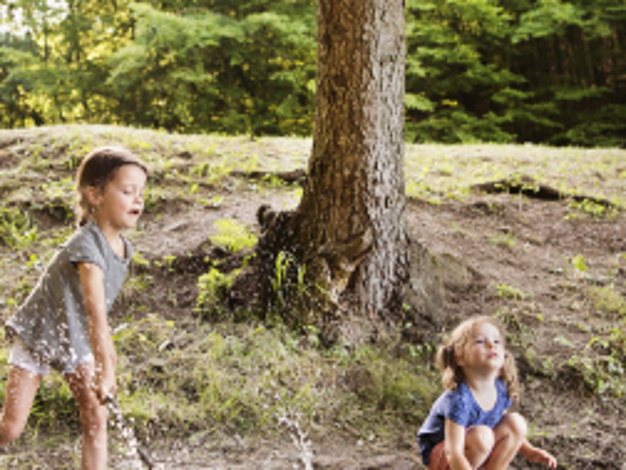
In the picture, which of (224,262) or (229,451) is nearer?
(229,451)

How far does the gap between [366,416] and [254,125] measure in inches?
647

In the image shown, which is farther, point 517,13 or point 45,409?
point 517,13

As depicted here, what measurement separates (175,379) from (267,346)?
0.76 meters

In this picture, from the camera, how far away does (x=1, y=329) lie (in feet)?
22.5

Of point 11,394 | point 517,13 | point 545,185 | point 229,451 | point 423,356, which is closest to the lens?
point 11,394

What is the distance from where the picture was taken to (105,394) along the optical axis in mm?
3679

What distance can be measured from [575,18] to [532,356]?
16.4 meters

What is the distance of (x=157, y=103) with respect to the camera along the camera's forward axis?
73.5 feet

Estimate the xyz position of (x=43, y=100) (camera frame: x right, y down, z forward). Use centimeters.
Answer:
(-847, -417, 2607)

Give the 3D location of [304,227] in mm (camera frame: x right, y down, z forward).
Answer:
(-82, -54, 7025)

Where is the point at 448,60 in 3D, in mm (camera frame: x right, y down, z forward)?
(3524, -4539, 22523)

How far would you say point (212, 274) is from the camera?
728 cm

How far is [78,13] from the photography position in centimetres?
2497

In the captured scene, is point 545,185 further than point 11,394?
Yes

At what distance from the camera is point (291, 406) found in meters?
6.05

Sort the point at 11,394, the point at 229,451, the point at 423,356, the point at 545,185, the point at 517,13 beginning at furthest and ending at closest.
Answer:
the point at 517,13 → the point at 545,185 → the point at 423,356 → the point at 229,451 → the point at 11,394

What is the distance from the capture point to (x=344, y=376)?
20.7ft

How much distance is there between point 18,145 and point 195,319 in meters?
5.22

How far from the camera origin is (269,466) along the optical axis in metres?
5.29

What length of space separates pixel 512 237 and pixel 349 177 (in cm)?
313

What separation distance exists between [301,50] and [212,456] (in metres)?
17.2

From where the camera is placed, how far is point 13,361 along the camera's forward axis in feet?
12.9
